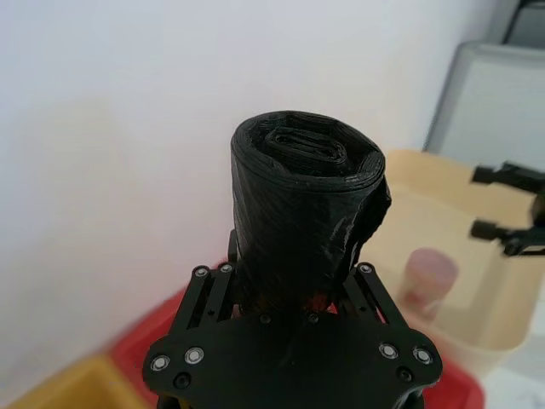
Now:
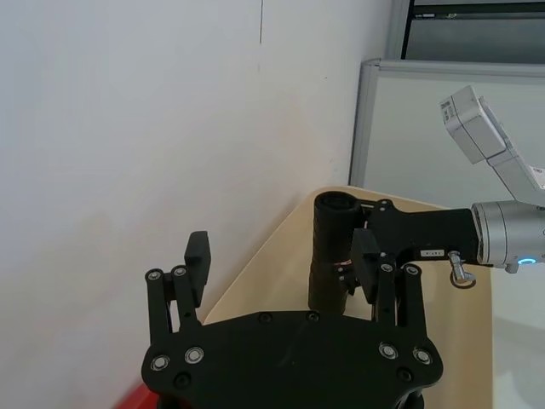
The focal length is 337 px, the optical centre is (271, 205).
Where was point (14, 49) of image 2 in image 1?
out of view
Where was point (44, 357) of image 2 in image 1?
[207, 198]
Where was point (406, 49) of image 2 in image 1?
[510, 35]
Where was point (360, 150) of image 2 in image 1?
[440, 130]
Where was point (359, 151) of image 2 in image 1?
[439, 131]
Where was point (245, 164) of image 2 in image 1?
[347, 107]
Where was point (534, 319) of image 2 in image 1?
out of view
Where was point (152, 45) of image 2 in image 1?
out of view
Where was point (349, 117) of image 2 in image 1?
[436, 95]
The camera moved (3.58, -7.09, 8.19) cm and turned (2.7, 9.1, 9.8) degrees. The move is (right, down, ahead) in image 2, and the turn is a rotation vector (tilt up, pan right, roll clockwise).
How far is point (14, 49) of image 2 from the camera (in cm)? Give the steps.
In image 1: out of view, so can't triangulate
Estimated depth ~ 14.7 cm
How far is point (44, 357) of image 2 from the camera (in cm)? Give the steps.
In image 1: (207, 198)
Lens distortion: small
Without the rotation = (207, 198) rotated by (-2.7, -9.1, -9.8) degrees = (151, 230)
Parallax in y = 230 - 357 = -127 px
Pixels from centre = 230 - 205 = 25 px
Depth = (focal length * move down - pixels from centre * move ahead) / parallax = (337 * (-7.09) - 25 * 8.19) / (-127) = (-2389.33 - 204.75) / (-127) = -2594.08 / (-127) = 20.4 cm
